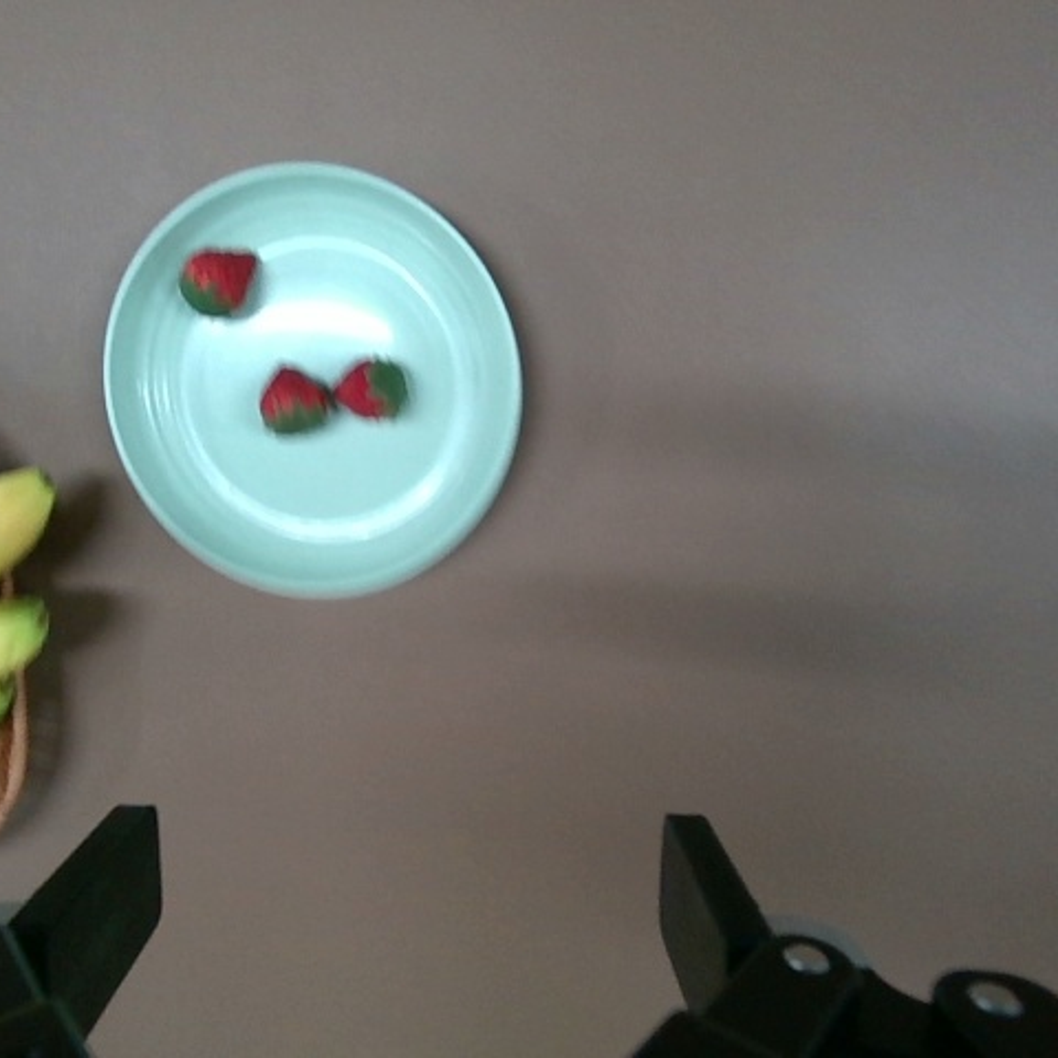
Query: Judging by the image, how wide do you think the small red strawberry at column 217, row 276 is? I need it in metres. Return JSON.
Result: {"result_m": 0.031}
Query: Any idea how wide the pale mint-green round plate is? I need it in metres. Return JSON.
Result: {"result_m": 0.197}
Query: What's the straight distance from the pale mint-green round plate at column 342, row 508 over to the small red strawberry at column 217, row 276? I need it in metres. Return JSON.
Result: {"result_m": 0.123}
